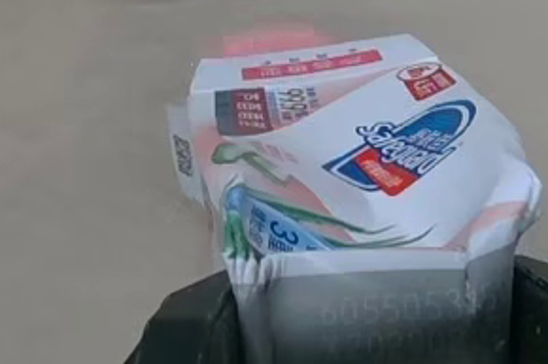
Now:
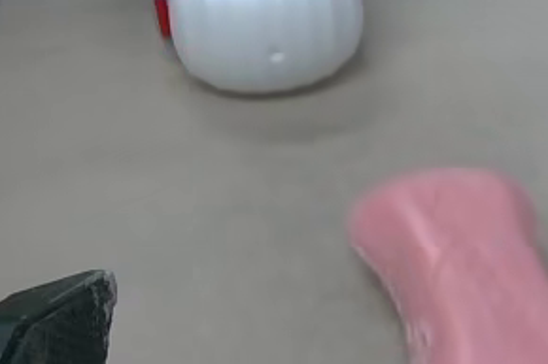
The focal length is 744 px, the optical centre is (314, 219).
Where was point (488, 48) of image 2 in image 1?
out of view
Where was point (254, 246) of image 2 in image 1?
[112, 105]
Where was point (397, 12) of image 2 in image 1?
out of view
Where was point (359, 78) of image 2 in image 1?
out of view
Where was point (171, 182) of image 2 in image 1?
[31, 38]
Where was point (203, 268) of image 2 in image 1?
[64, 126]
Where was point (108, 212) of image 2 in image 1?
out of view
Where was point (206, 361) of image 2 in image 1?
[69, 213]
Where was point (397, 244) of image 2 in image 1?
hidden
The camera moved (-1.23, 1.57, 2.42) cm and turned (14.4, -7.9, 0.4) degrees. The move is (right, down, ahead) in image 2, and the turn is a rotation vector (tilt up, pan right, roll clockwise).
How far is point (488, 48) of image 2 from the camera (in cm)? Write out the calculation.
Match in image 1: out of view, so can't triangulate
Depth: about 26.3 cm
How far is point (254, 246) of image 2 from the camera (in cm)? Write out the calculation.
Match in image 1: (112, 105)
Lens distortion: small
With the camera's turn undone = (112, 105) rotated by (-14.4, 7.9, -0.4) degrees = (220, 295)
Shift in y = 295 - 246 = 49 px
Pixels from centre = 295 - 219 = 76 px
Depth = (focal length * move down - pixels from centre * move ahead) / shift = (744 * 1.57 - 76 * 2.42) / 49 = (1168.08 - 183.92) / 49 = 984.16 / 49 = 20.1 cm
